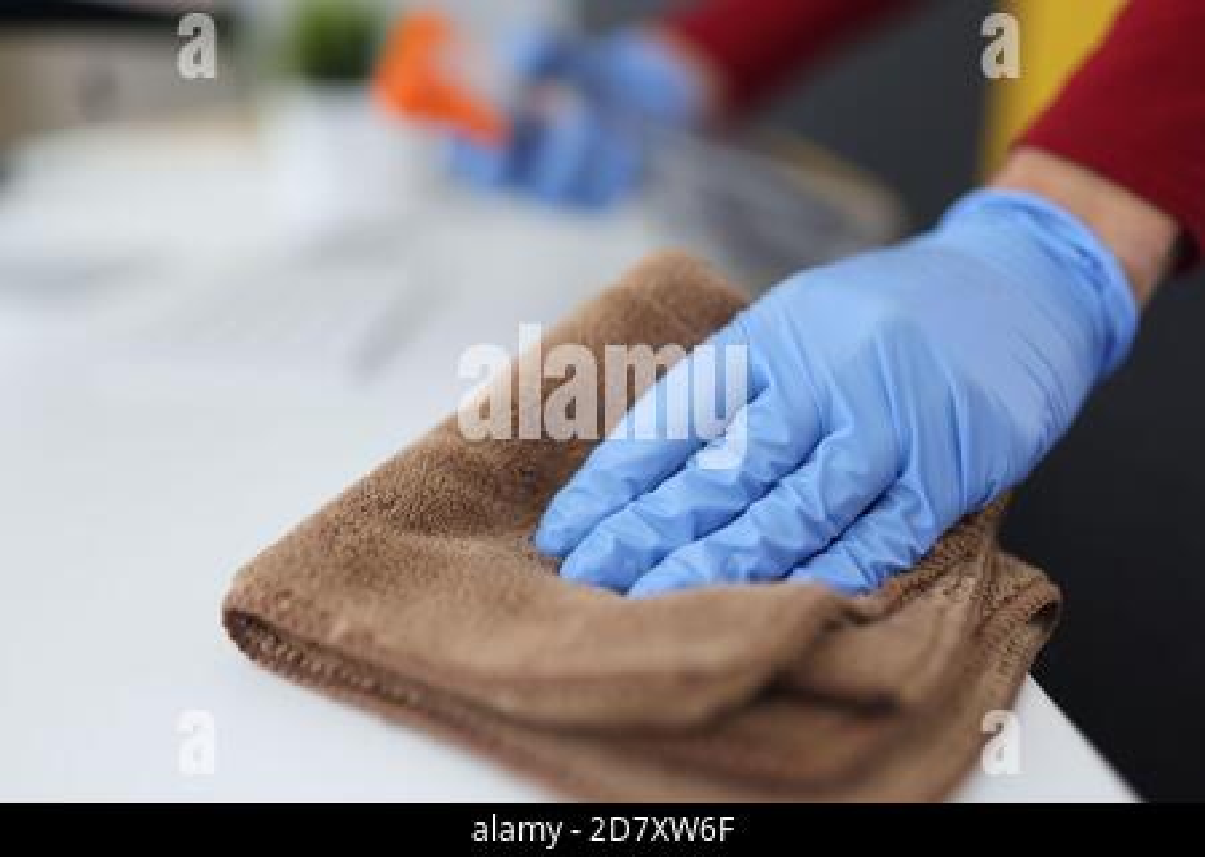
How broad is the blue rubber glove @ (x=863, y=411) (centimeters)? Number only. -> 9.3
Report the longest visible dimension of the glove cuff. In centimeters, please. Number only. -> 7.6
